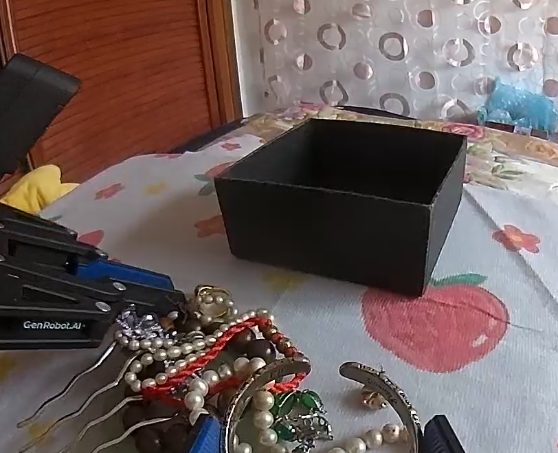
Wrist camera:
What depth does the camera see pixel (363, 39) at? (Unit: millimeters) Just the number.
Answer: 1976
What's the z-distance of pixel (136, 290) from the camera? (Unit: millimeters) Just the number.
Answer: 198
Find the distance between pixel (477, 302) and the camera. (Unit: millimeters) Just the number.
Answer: 210
